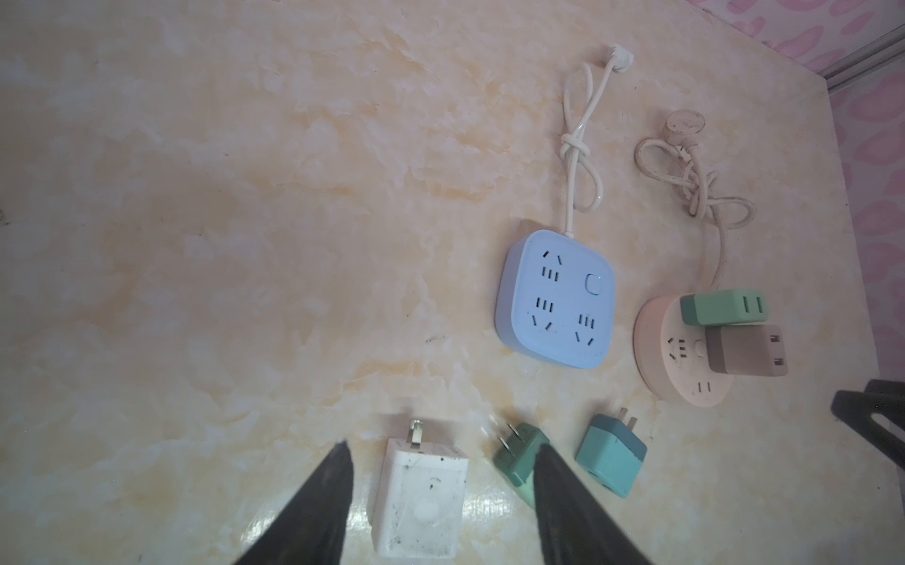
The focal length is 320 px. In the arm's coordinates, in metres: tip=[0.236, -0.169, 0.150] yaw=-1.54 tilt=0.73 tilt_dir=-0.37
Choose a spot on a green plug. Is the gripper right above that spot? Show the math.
Green plug: at (514, 460)
Going straight down, the gripper lands at: (370, 398)
Gap right in the picture ≈ 0.104 m
Gap up in the picture ≈ -0.044 m
Picture right, in the arm's axes = (cos(yaw), sin(yaw)) = (cos(-1.54), sin(-1.54)) = (0.031, -1.000)
Picture up, in the arm's axes = (-sin(yaw), cos(yaw)) = (1.000, 0.031)
Move = gap right · picture right + gap up · picture up = 0.104 · (0.031, -1.000) + (-0.044) · (1.000, 0.031) = (-0.041, -0.105) m
Target = tip + move = (0.236, -0.169) + (-0.041, -0.105) = (0.195, -0.274) m
Length of the move = √((-0.041)² + (-0.105)²) = 0.113 m
Lined up (within 0.02 m)? 0.113 ≥ 0.02, so no
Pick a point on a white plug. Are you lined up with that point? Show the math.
White plug: at (620, 55)
Going straight down, the gripper lands at: (370, 398)
Gap right in the picture ≈ 0.252 m
Gap up in the picture ≈ 0.322 m
Picture right, in the arm's axes = (cos(yaw), sin(yaw)) = (cos(-1.54), sin(-1.54)) = (0.031, -1.000)
Picture up, in the arm's axes = (-sin(yaw), cos(yaw)) = (1.000, 0.031)
Move = gap right · picture right + gap up · picture up = 0.252 · (0.031, -1.000) + 0.322 · (1.000, 0.031) = (0.330, -0.242) m
Target = tip + move = (0.236, -0.169) + (0.330, -0.242) = (0.566, -0.411) m
Length of the move = √(0.330² + (-0.242)²) = 0.409 m
Lined up (within 0.02 m)? 0.409 ≥ 0.02, so no
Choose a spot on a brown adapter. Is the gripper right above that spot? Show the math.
Brown adapter: at (746, 350)
Going straight down, the gripper lands at: (370, 398)
Gap right in the picture ≈ 0.310 m
Gap up in the picture ≈ 0.028 m
Picture right, in the arm's axes = (cos(yaw), sin(yaw)) = (cos(-1.54), sin(-1.54)) = (0.031, -1.000)
Picture up, in the arm's axes = (-sin(yaw), cos(yaw)) = (1.000, 0.031)
Move = gap right · picture right + gap up · picture up = 0.310 · (0.031, -1.000) + 0.028 · (1.000, 0.031) = (0.038, -0.309) m
Target = tip + move = (0.236, -0.169) + (0.038, -0.309) = (0.274, -0.478) m
Length of the move = √(0.038² + (-0.309)²) = 0.311 m
Lined up (within 0.02 m)? 0.311 ≥ 0.02, so no
